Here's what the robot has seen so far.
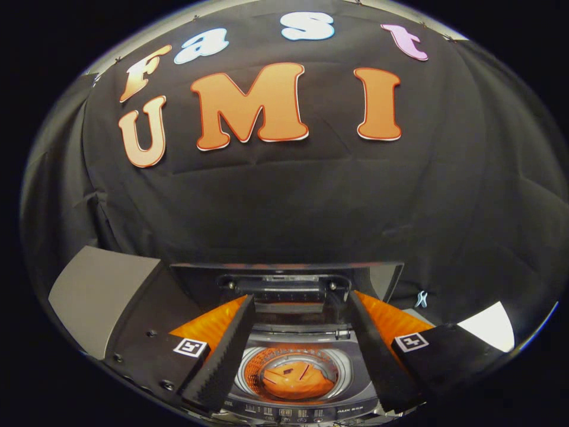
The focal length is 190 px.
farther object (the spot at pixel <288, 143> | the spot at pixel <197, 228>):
The spot at pixel <197, 228>.
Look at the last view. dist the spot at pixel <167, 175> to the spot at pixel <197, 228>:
29 cm.
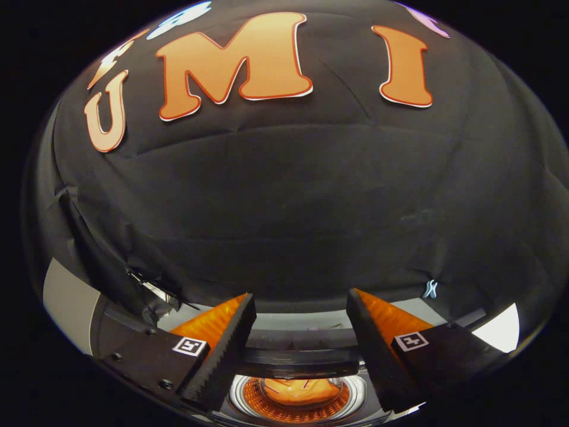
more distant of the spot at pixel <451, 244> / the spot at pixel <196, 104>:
The spot at pixel <451, 244>.
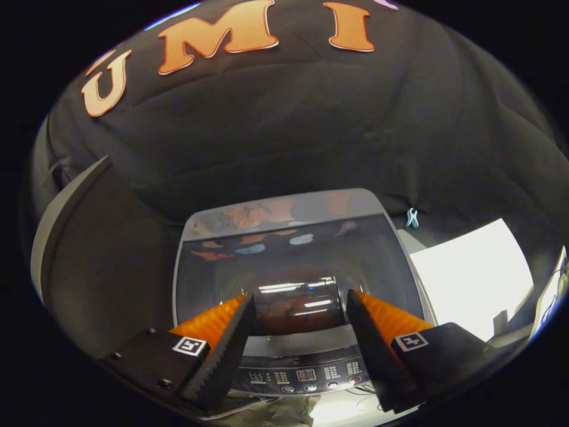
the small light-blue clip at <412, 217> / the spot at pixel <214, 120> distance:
122 cm.
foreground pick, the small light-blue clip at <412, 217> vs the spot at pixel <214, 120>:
The spot at pixel <214, 120>.
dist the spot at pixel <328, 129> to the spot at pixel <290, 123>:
14 cm.
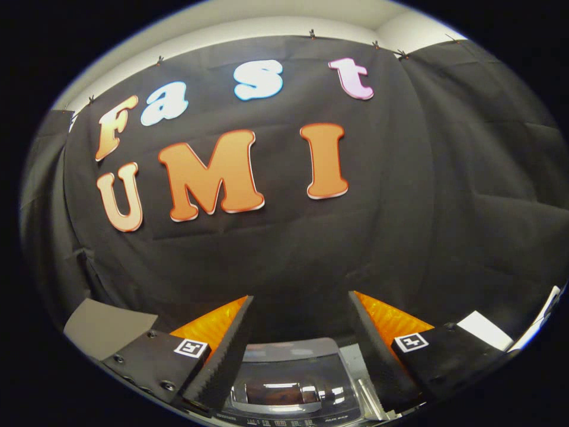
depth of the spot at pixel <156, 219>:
67 cm.
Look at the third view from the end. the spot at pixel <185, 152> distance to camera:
45 cm.
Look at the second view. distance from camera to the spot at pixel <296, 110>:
38 cm.
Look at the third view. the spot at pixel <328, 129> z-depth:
62 cm.
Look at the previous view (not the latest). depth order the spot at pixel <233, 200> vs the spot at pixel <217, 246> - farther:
The spot at pixel <233, 200>.
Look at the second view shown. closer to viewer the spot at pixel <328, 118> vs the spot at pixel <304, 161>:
The spot at pixel <328, 118>.
